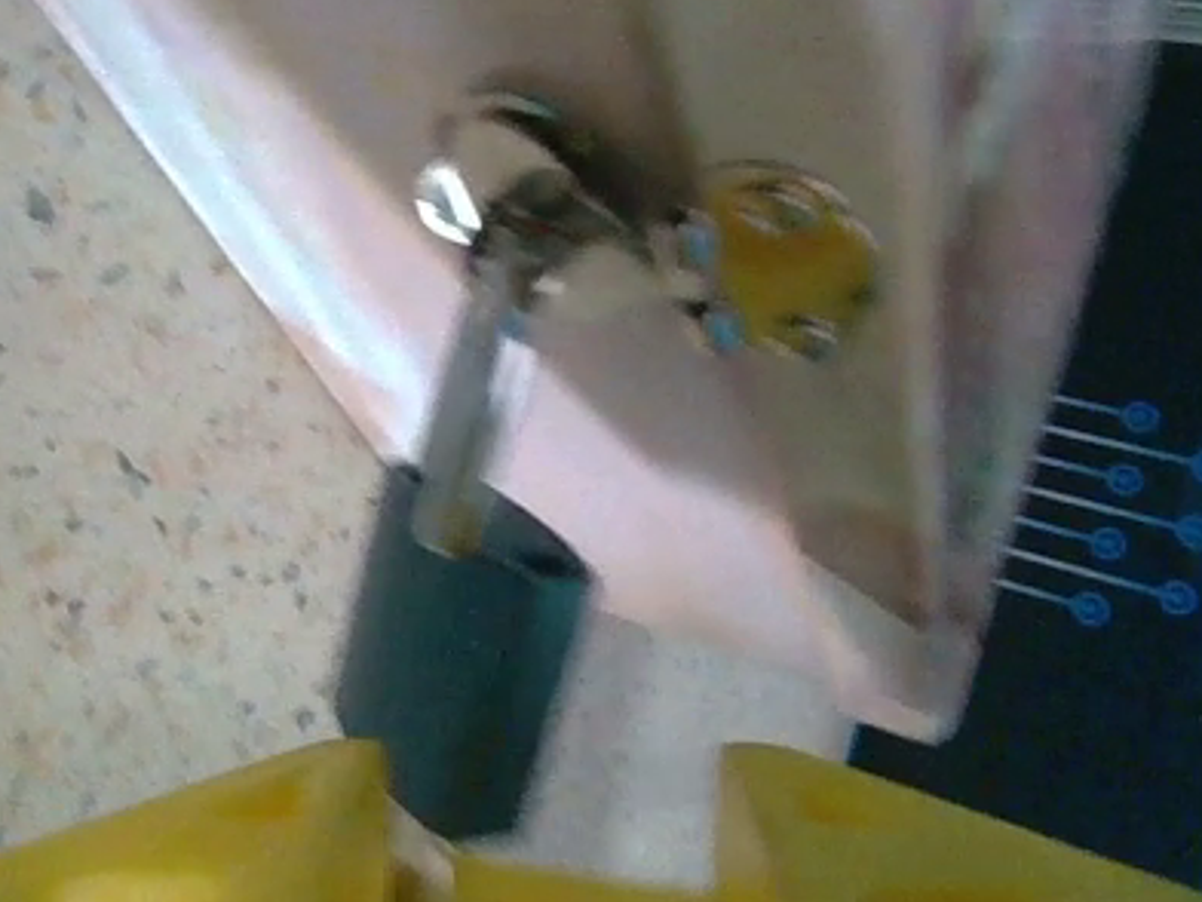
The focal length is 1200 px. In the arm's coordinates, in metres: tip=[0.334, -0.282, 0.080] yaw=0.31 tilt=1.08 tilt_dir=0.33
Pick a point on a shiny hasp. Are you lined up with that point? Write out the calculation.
Shiny hasp: at (525, 200)
Spot straight below the gripper: (380, 735)
Error right in the picture ≈ 0.021 m
Error up in the picture ≈ 0.042 m
Picture right, in the arm's axes = (cos(yaw), sin(yaw)) = (cos(0.31), sin(0.31)) = (0.952, 0.305)
Picture up, in the arm's axes = (-sin(yaw), cos(yaw)) = (-0.305, 0.952)
Move = error right × picture right + error up × picture up = 0.021 × (0.952, 0.305) + 0.042 × (-0.305, 0.952) = (0.007, 0.046) m
Goal = tip + move = (0.334, -0.282) + (0.007, 0.046) = (0.341, -0.236) m
Length of the move = √(0.007² + 0.046²) = 0.047 m
Lined up (within 0.02 m)? 0.047 ≥ 0.02, so no
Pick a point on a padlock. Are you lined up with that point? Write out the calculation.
Padlock: at (461, 676)
Spot straight below the gripper: (380, 735)
Error right in the picture ≈ 0.007 m
Error up in the picture ≈ 0.003 m
Picture right, in the arm's axes = (cos(yaw), sin(yaw)) = (cos(0.31), sin(0.31)) = (0.952, 0.305)
Picture up, in the arm's axes = (-sin(yaw), cos(yaw)) = (-0.305, 0.952)
Move = error right × picture right + error up × picture up = 0.007 × (0.952, 0.305) + 0.003 × (-0.305, 0.952) = (0.006, 0.005) m
Goal = tip + move = (0.334, -0.282) + (0.006, 0.005) = (0.340, -0.277) m
Length of the move = √(0.006² + 0.005²) = 0.008 m
Lined up (within 0.02 m)? 0.008 < 0.02, so yes
